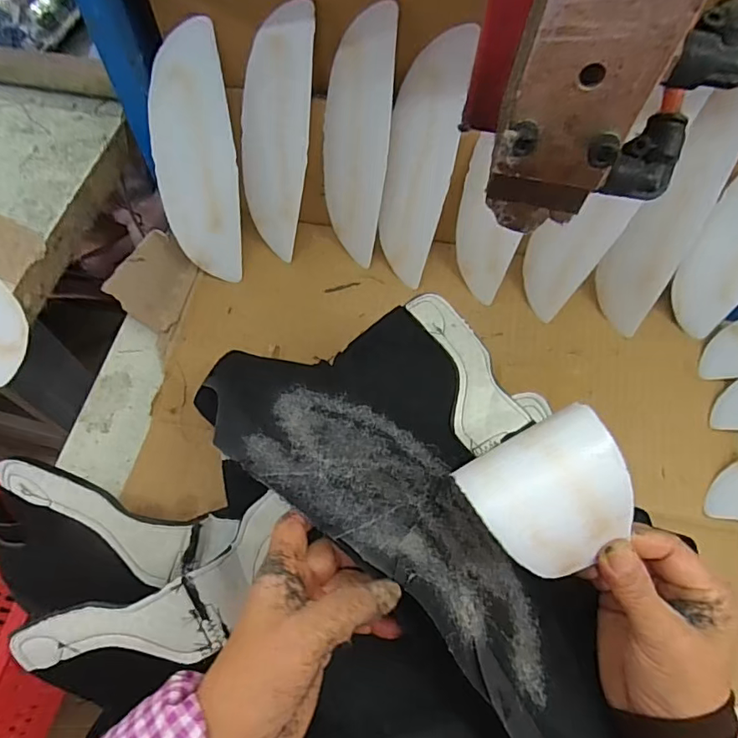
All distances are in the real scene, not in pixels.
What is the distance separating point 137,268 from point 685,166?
20.10 inches

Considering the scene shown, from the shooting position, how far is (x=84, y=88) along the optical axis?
0.615 metres

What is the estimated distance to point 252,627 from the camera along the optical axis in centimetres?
23.9

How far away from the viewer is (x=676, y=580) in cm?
27.7

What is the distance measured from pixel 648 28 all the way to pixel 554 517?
19.0 centimetres

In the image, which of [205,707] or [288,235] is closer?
[205,707]

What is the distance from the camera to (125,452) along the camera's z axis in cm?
45.9

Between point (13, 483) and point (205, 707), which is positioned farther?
point (13, 483)

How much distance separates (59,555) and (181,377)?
187 millimetres

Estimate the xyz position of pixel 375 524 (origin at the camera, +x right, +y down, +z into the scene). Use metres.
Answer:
(0.004, 0.094, 0.302)

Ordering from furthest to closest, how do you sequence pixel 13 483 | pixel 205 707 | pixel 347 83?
pixel 347 83, pixel 13 483, pixel 205 707

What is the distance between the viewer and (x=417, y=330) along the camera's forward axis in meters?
0.407

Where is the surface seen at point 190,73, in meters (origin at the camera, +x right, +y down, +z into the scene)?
(-0.155, -0.254, 0.452)

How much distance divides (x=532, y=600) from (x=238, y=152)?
46.3cm

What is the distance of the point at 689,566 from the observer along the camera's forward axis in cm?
27.5

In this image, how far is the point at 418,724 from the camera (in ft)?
0.990

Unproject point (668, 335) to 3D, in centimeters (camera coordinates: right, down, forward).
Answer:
(29.5, -3.1, 52.1)

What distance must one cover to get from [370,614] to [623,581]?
137mm

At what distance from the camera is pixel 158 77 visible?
17.68 inches

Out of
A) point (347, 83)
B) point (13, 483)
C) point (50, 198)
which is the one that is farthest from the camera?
point (50, 198)

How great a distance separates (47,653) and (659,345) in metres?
0.576

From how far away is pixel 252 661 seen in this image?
0.744ft
